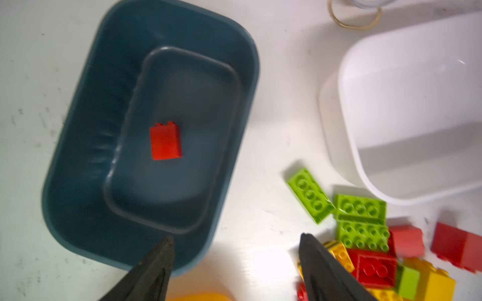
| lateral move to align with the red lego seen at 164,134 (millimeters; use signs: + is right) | -87 |
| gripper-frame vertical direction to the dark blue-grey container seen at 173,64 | up |
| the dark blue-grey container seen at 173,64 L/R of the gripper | left |
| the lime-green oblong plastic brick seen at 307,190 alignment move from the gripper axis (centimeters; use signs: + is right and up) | [+9.3, -5.8] |
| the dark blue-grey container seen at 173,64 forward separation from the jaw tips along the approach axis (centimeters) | 18.8 |
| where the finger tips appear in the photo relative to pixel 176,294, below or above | above |
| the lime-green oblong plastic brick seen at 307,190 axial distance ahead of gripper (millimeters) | 113 |
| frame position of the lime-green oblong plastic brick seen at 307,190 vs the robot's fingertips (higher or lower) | higher |
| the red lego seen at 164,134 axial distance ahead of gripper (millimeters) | 133 |
